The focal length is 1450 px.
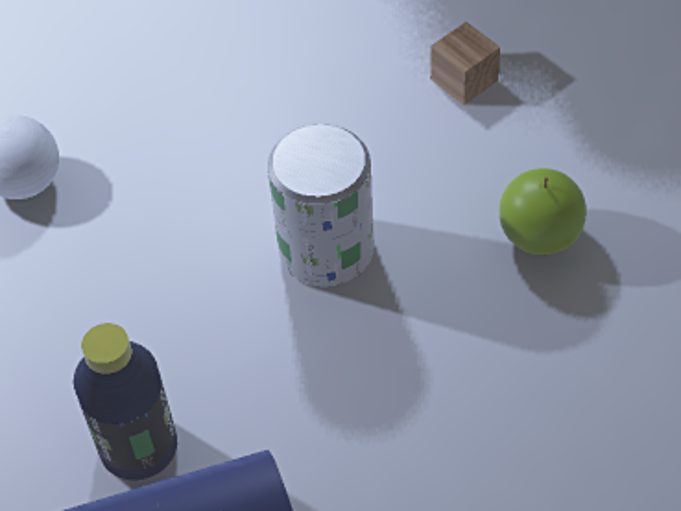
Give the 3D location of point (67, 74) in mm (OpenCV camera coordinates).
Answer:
(-234, -155, 1246)

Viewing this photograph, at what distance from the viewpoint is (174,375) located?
1.064 m

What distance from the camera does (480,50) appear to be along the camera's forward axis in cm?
118.6

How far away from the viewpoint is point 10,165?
1.118m

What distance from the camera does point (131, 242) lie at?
3.731 ft

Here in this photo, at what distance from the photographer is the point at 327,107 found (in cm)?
121.1

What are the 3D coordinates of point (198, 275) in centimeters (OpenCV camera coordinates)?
(-10.9, 1.6, 111.6)

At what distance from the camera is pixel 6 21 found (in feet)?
4.222

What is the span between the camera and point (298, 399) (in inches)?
41.25

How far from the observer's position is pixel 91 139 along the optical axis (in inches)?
47.31

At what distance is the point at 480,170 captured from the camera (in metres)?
1.164

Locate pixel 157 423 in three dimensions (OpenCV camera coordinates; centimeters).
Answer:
(-12.3, 11.3, 97.5)
